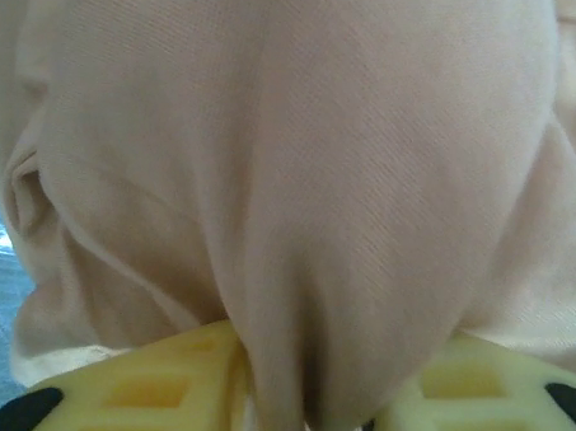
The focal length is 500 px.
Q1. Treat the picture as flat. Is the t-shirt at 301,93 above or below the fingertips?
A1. Above.

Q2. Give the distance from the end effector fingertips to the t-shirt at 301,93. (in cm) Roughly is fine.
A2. 5 cm.

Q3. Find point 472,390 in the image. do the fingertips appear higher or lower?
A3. Higher.

